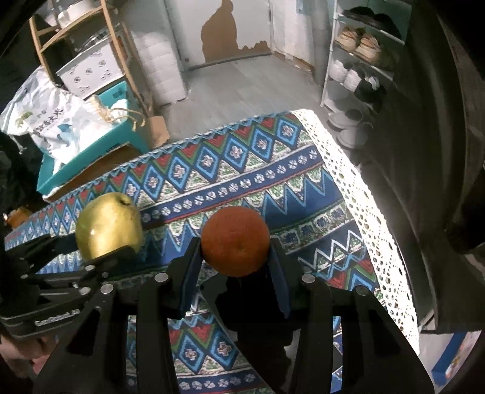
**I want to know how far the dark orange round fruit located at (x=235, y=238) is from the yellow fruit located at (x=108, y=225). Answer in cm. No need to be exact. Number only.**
11

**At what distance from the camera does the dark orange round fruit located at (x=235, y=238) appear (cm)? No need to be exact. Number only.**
10

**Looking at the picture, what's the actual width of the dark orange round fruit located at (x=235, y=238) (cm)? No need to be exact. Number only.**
4

